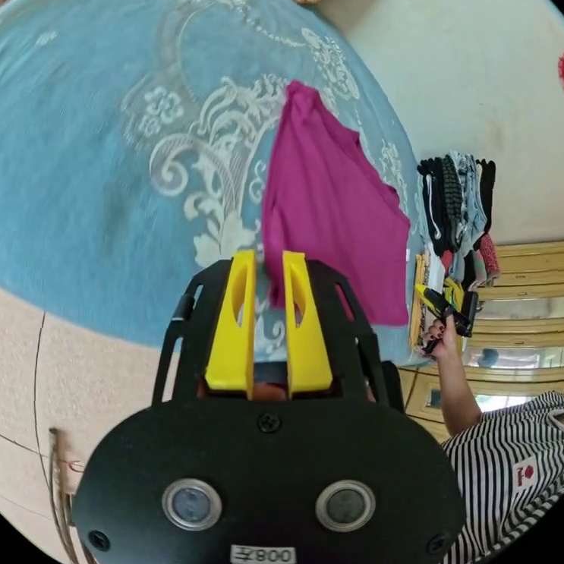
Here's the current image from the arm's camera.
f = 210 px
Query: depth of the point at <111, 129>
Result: The point at <111, 129> has a depth from the camera of 15.1 cm.
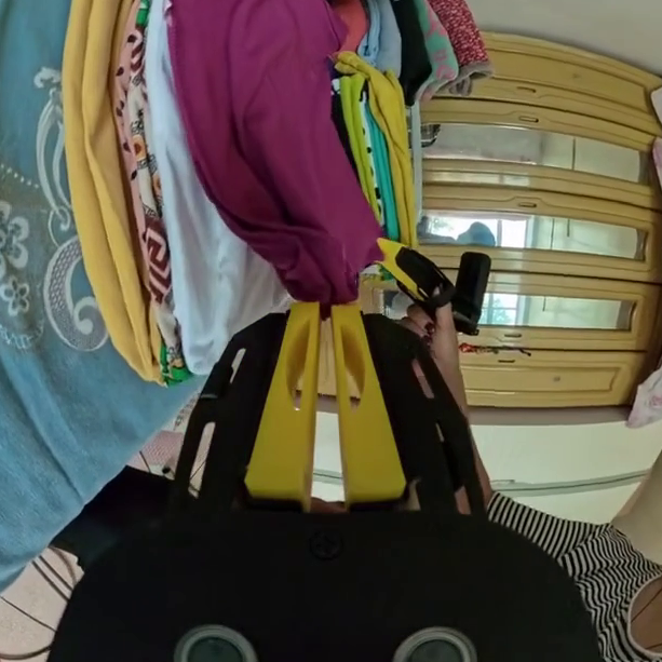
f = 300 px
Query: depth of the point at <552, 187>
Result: The point at <552, 187> has a depth from the camera of 148.1 cm.
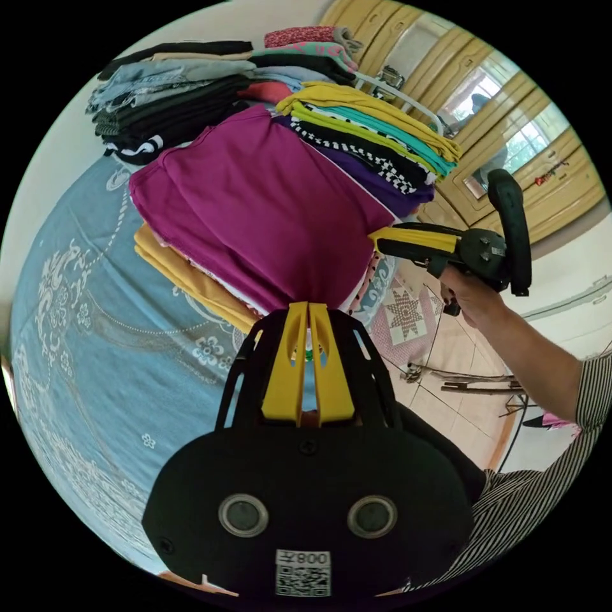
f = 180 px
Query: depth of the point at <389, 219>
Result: The point at <389, 219> has a depth from the camera of 36.7 cm.
